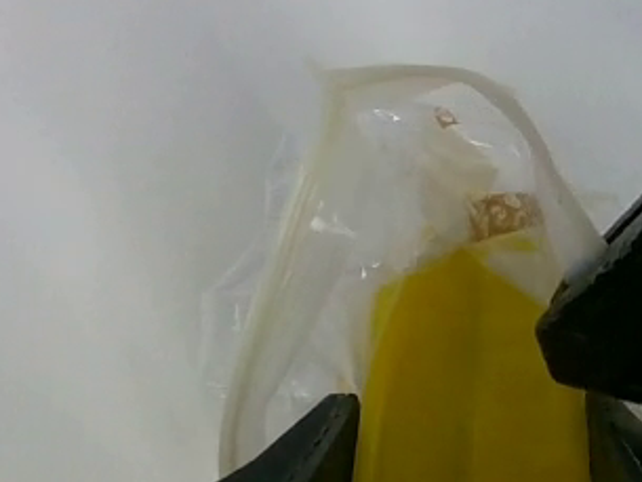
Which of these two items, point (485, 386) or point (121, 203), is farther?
point (121, 203)

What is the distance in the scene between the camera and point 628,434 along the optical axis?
0.112m

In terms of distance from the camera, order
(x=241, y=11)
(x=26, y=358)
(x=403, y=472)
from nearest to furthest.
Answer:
(x=403, y=472)
(x=26, y=358)
(x=241, y=11)

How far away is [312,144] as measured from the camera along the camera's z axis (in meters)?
0.264

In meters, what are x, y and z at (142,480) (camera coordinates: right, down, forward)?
(-0.052, 0.070, 0.247)

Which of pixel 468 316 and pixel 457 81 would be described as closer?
pixel 468 316

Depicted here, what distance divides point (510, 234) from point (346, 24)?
15.9cm

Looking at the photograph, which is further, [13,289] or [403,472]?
[13,289]

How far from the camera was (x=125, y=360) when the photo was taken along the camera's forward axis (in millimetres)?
256

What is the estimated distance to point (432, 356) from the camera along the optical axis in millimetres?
129

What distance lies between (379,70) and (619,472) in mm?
190

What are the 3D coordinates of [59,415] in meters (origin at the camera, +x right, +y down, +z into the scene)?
(-0.075, 0.052, 0.253)

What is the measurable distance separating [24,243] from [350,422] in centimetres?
16.5

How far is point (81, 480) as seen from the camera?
24.8 centimetres

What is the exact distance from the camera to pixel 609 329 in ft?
0.363

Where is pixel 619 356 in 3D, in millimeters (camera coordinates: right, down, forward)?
(42, 16, 111)

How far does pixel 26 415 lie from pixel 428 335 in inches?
6.48

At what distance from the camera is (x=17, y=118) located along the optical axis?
27.7 cm

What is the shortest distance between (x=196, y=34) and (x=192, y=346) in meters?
0.101

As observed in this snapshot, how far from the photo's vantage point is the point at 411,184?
0.165 meters

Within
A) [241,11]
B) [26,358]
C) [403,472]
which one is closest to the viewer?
[403,472]

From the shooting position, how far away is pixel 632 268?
0.103 m

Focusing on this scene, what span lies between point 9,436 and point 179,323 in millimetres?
58
